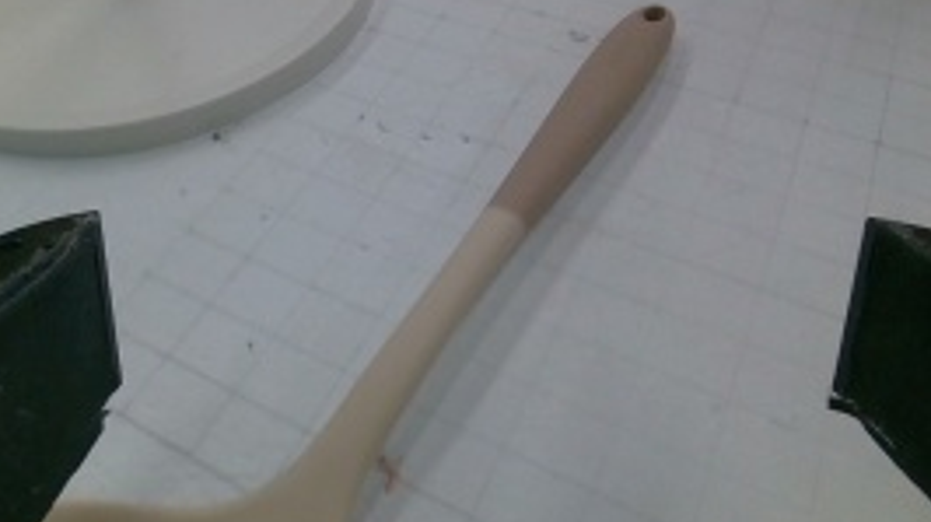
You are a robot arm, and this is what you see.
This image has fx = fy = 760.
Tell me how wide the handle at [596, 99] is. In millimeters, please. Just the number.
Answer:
20
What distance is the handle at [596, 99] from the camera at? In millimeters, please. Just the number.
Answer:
259
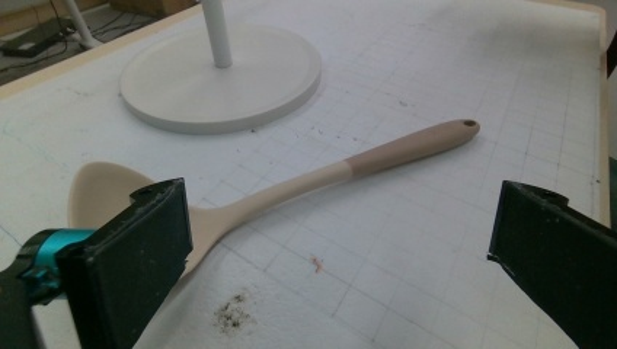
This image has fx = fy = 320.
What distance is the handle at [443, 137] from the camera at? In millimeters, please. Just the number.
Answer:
254
